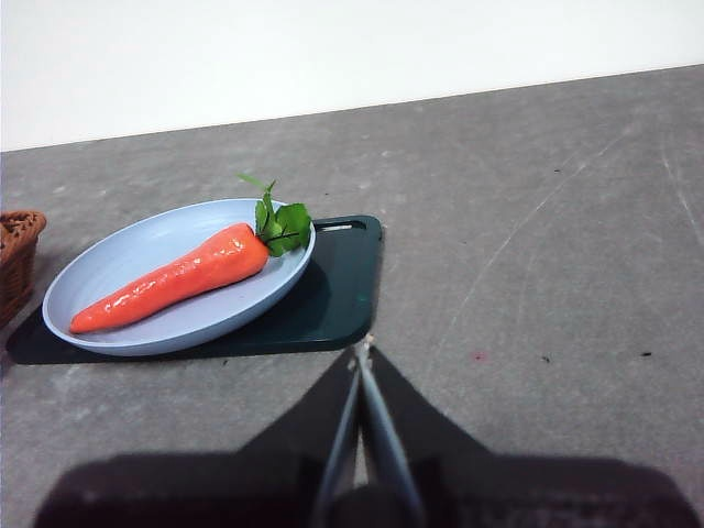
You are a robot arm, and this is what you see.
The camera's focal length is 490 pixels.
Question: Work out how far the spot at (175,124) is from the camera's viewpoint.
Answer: Judging by eye, the spot at (175,124) is 78.5 cm from the camera.

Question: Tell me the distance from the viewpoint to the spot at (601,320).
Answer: The spot at (601,320) appears at a camera distance of 29.8 cm.

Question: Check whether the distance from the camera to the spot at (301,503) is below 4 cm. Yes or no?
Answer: No

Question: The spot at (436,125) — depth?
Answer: The depth at the spot at (436,125) is 62.7 cm.

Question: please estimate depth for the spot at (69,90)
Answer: The spot at (69,90) lies at roughly 77.0 cm from the camera.

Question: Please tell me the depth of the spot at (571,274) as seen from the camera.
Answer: The distance between the lens and the spot at (571,274) is 33.8 cm.

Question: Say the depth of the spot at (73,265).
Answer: Along the camera's viewing axis, the spot at (73,265) is 39.0 cm out.

